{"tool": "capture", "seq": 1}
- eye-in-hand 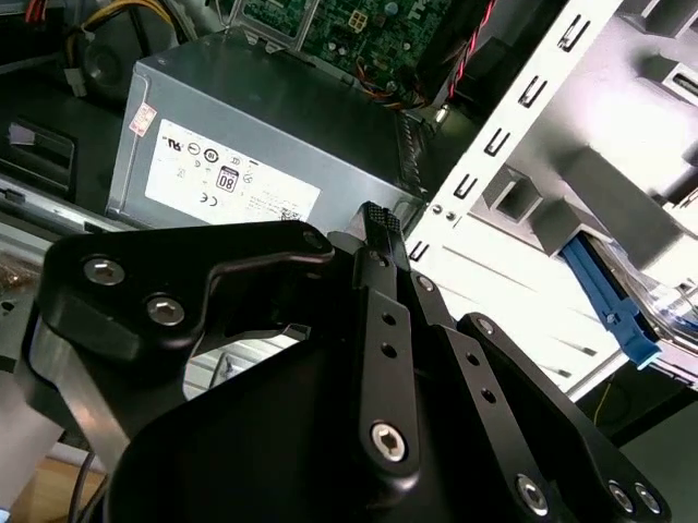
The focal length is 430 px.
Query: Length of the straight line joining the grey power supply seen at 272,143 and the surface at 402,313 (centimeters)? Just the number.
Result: 12.3
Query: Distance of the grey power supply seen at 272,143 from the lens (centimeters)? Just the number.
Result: 19.4
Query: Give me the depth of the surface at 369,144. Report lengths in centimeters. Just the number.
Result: 23.1
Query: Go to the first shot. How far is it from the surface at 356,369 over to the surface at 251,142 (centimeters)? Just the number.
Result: 14.6
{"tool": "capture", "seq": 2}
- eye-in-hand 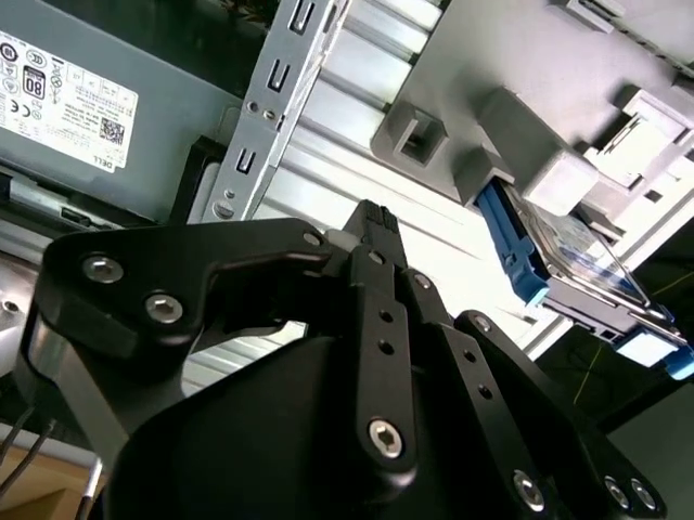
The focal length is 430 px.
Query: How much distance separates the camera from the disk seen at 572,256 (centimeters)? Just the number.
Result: 25.5
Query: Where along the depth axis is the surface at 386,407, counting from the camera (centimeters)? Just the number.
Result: 7.0
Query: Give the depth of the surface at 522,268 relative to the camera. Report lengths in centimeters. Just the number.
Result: 23.1
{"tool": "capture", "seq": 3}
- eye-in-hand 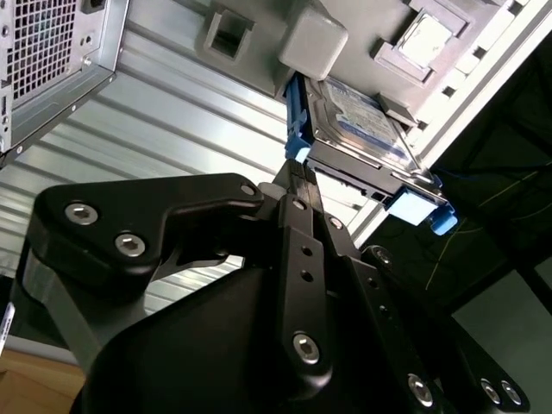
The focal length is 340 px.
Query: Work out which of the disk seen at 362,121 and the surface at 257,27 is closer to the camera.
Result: disk seen at 362,121
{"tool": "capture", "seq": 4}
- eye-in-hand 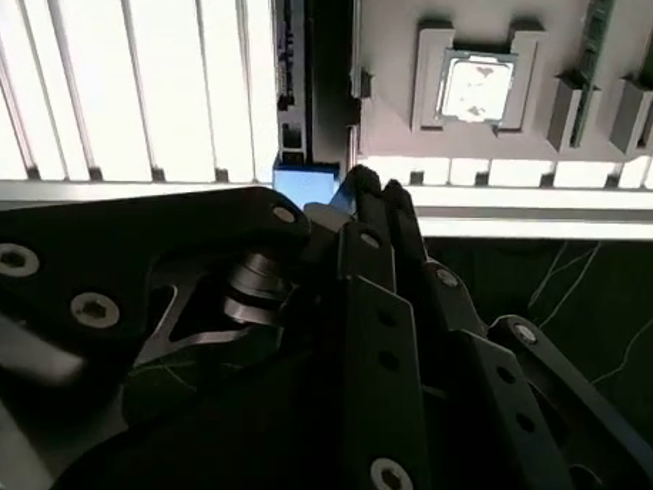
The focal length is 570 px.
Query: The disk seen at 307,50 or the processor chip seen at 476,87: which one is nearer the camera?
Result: disk
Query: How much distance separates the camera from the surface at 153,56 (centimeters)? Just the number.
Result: 31.1
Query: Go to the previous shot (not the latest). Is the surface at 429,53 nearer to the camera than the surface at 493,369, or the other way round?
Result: surface at 493,369
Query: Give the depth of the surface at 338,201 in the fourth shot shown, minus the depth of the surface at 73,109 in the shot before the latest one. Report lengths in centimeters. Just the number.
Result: -9.4
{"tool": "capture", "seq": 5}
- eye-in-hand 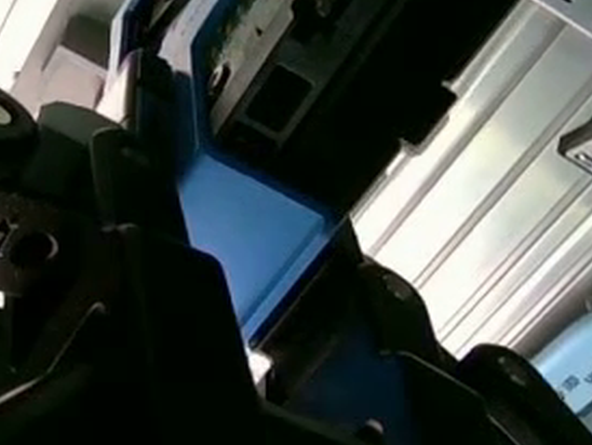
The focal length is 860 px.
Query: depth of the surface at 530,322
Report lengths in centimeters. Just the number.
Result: 58.4
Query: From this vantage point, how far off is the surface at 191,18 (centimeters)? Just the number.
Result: 16.5
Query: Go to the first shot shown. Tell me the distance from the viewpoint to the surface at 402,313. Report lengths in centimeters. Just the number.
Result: 10.0
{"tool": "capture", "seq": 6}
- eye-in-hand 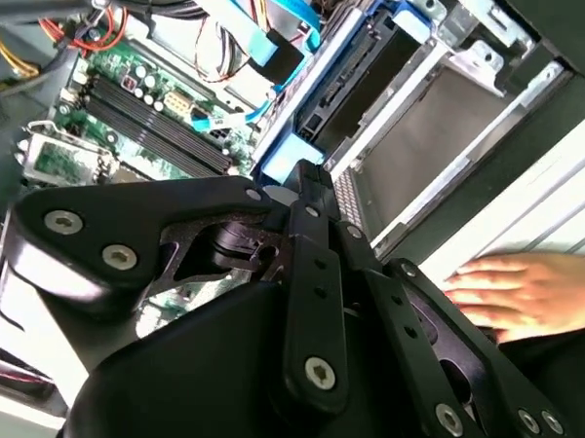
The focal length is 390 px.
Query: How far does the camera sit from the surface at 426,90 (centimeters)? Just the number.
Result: 32.1
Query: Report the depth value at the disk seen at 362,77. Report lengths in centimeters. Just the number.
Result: 18.1
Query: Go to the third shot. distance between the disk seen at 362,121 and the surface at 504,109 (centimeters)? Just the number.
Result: 117.7
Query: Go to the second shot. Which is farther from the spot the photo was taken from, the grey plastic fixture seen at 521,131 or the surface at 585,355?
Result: surface at 585,355
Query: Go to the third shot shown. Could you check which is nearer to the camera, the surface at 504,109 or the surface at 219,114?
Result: surface at 219,114
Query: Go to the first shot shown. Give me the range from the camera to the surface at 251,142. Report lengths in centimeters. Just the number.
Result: 19.4
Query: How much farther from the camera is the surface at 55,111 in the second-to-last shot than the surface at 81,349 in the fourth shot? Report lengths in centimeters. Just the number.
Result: 5.6
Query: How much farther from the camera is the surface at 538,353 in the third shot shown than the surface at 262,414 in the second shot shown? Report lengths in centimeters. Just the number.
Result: 132.4
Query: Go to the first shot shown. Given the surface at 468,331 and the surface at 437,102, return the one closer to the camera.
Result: surface at 468,331
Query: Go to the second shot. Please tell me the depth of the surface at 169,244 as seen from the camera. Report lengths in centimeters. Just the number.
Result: 8.7
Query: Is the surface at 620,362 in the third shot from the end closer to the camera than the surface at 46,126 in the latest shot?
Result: No.
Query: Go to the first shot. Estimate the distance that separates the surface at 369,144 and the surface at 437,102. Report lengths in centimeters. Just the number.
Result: 5.8
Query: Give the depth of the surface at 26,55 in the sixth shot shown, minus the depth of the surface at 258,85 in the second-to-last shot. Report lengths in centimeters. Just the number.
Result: 19.1
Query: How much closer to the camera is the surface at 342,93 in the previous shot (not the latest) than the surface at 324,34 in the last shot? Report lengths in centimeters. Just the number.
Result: 11.6
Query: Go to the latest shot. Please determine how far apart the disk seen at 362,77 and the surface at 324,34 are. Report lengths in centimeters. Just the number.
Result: 8.1
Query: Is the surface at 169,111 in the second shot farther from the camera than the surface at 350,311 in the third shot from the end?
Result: Yes.
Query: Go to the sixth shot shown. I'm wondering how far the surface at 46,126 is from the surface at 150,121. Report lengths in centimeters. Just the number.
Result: 9.1
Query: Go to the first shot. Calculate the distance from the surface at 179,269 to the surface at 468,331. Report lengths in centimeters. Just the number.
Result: 7.5
